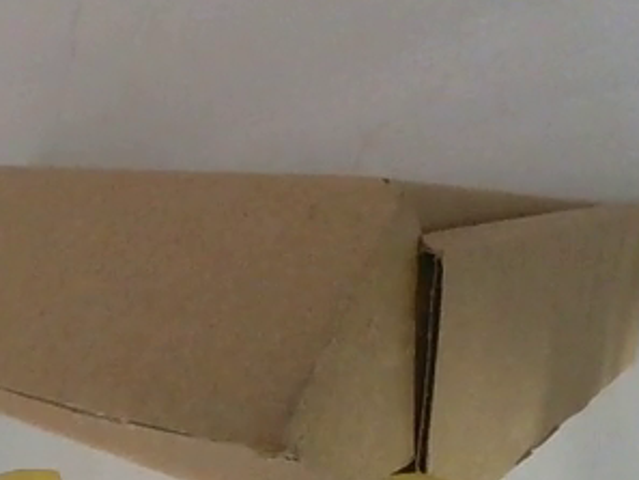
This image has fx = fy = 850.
Pixel <427, 289> lies at roughly 13.2 cm from the camera.
The z-distance from the camera to pixel <50, 244> is 15.1 cm.
The estimated depth of pixel <239, 20> from the camera is 34.2 cm.
Of the two, pixel <252, 248> and pixel <201, 37>, the one nearest the camera is pixel <252, 248>.
From the lens, pixel <201, 248> is about 13.4 cm away.
distance from pixel <239, 20> to pixel <427, 289> is roughly 23.7 cm
The distance between the lens and pixel <603, 270> is 22.7 cm.
